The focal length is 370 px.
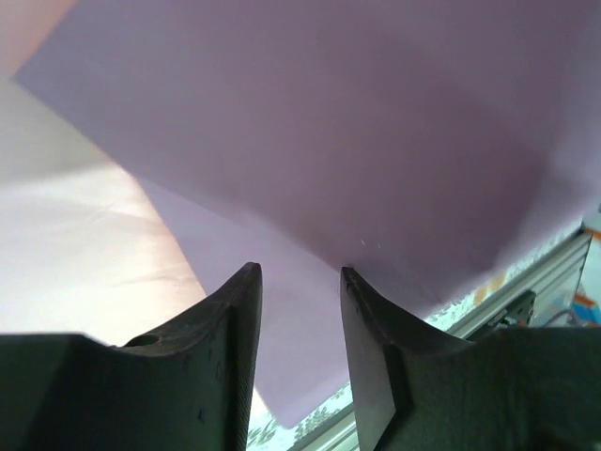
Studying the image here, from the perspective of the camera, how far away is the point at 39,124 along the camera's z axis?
15.2 cm

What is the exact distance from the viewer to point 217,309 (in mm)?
96

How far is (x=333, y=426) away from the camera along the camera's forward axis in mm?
361

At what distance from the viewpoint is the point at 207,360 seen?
0.067m

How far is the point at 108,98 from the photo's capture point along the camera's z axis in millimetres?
156

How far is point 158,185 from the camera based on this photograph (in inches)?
6.98

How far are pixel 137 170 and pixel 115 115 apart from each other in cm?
2.6

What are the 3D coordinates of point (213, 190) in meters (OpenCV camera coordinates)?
(-0.040, -0.017, 0.176)

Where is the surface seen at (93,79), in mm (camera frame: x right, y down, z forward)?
(-85, -61, 152)

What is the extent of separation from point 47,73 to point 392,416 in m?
0.172

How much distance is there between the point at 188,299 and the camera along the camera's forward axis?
0.711ft

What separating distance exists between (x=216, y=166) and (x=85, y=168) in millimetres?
59

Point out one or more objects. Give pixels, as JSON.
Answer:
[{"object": "paper", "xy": [357, 122]}]

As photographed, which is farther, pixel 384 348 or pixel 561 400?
pixel 384 348

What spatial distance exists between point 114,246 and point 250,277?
9.6cm

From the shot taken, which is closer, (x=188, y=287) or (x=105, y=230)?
(x=105, y=230)

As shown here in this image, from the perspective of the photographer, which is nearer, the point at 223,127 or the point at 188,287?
the point at 223,127

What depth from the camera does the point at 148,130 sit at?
164mm
